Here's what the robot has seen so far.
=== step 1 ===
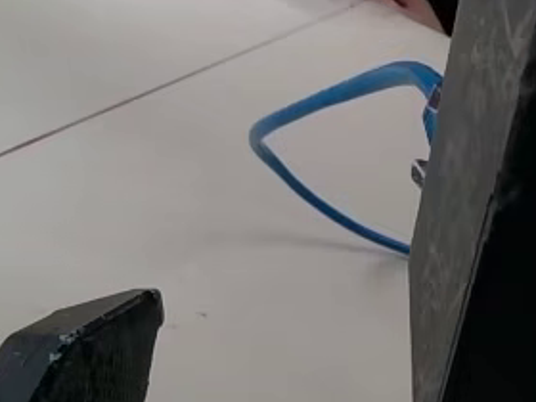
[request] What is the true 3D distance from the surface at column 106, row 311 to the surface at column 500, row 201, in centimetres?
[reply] Approximately 4.6 cm.
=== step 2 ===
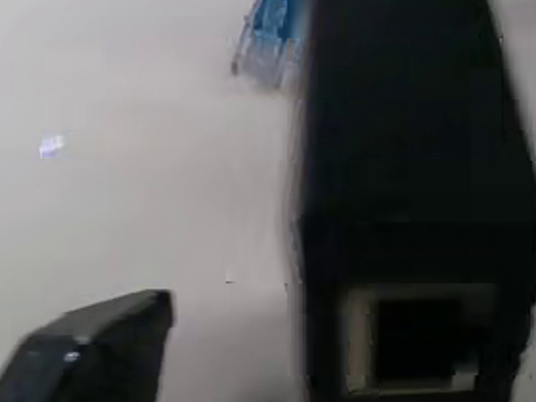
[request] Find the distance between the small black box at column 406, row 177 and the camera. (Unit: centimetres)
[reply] Approximately 6.2 cm.
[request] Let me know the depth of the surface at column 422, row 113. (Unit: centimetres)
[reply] Approximately 6.6 cm.
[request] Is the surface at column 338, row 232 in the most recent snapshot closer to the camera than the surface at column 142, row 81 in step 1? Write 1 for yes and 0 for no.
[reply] 1
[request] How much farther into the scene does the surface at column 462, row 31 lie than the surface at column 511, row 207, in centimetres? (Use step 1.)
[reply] Approximately 2.9 cm.
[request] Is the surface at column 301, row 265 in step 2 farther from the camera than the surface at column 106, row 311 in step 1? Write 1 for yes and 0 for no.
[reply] 0
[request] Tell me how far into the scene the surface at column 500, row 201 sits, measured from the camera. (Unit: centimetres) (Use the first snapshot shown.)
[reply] Approximately 7.8 cm.
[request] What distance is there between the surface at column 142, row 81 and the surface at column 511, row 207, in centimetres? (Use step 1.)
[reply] Approximately 37.2 cm.
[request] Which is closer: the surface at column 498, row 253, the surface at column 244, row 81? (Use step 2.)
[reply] The surface at column 498, row 253.
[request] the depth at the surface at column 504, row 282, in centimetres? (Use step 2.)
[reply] Approximately 6.0 cm.
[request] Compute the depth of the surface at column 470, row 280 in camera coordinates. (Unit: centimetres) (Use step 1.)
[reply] Approximately 8.3 cm.
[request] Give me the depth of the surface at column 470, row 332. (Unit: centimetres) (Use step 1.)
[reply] Approximately 8.6 cm.
